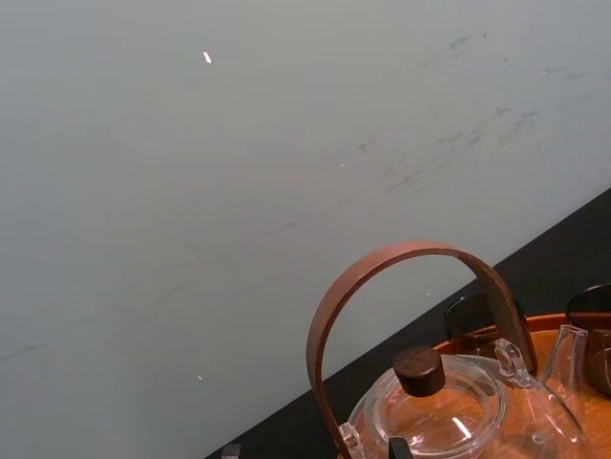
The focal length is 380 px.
Operator: Estimate the distance between the camera and point (480, 24).
Robot: 43 cm
Operator: Say which is nearer to the lens: point (559, 195) or point (89, 385).
Robot: Point (89, 385)
Operator: From this vantage point, how far off is point (104, 414)?
Robot: 41 cm
Operator: Point (115, 121) is how far from the camera?
Robot: 36 cm
Operator: how far is it point (559, 195) to point (89, 385)
Robot: 63 cm
